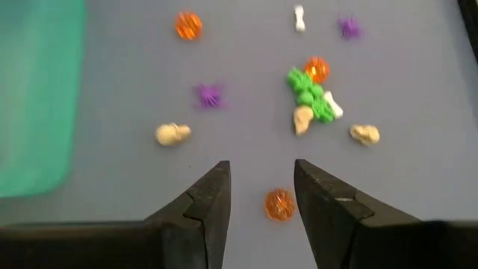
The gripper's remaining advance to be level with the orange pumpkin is 56 mm.
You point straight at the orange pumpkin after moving 22 mm to the right and 58 mm down.
